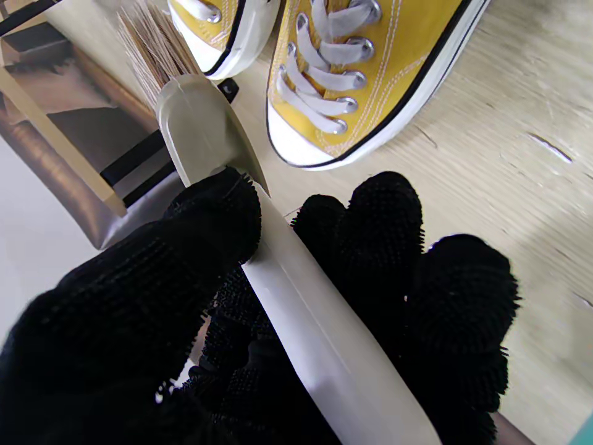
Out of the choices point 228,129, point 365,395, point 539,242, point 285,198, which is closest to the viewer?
point 365,395

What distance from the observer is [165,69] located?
0.465ft

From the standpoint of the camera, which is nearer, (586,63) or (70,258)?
(586,63)

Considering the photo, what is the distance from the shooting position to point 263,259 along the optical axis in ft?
0.308

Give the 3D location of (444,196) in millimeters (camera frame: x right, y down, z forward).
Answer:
(92, -16, 228)

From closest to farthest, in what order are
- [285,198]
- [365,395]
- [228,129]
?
1. [365,395]
2. [228,129]
3. [285,198]

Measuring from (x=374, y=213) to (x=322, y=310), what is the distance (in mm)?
28

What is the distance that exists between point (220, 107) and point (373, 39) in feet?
0.202

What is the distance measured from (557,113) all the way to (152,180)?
1.369 feet

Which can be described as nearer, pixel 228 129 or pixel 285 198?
pixel 228 129

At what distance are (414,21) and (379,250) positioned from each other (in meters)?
0.083

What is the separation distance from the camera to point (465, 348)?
0.258ft

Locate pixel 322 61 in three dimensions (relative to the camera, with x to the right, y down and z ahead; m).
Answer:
(0.010, -0.068, 0.150)

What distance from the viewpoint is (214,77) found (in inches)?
9.73

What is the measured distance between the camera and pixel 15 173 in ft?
1.532

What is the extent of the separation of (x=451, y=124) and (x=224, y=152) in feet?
0.410

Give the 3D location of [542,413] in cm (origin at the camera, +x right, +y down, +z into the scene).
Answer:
(20.9, 16.4, 30.9)

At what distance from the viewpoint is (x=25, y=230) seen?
0.438 meters

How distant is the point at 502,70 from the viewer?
0.156 metres

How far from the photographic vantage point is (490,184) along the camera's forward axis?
0.198 m

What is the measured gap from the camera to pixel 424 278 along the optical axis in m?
0.082

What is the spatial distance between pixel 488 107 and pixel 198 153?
13.5 cm

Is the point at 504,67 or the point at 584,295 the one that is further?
the point at 584,295
